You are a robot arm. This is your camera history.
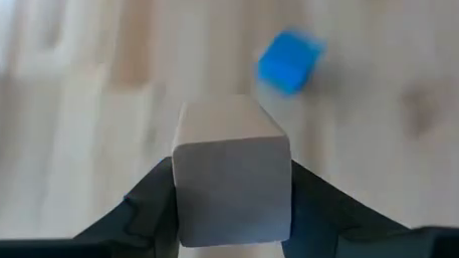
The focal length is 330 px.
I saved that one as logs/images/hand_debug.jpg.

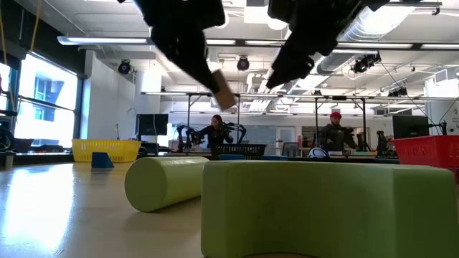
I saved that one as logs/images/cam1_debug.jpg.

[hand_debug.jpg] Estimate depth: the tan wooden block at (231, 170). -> The camera is separated from the tan wooden block at (231, 170) by 8.3 cm.
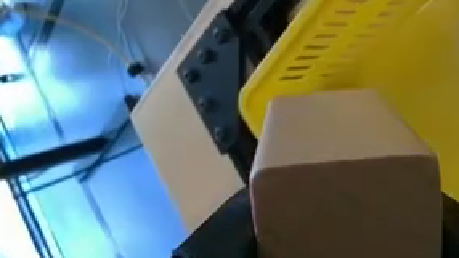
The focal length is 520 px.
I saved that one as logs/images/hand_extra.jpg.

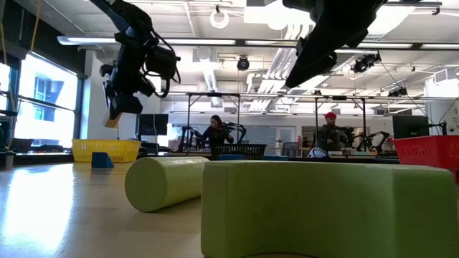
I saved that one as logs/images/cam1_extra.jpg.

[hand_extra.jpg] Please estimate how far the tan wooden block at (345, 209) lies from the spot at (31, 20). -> The estimated distance from the spot at (31, 20) to the tan wooden block at (345, 209) is 282.8 cm.
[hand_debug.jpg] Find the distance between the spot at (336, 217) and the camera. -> Seen from the camera, the spot at (336, 217) lies at a depth of 6.9 cm.
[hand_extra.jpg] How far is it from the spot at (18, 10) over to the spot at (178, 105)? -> The estimated distance from the spot at (178, 105) to the spot at (18, 10) is 267.3 cm.
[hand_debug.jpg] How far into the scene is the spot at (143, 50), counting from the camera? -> The spot at (143, 50) lies at roughly 27.0 cm from the camera.
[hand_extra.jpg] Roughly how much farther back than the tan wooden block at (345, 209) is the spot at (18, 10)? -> The spot at (18, 10) is more remote from the camera than the tan wooden block at (345, 209) by 268.6 cm.
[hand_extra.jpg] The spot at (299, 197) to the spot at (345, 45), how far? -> In the real scene, the spot at (299, 197) and the spot at (345, 45) are separated by 15.2 cm, point to point.
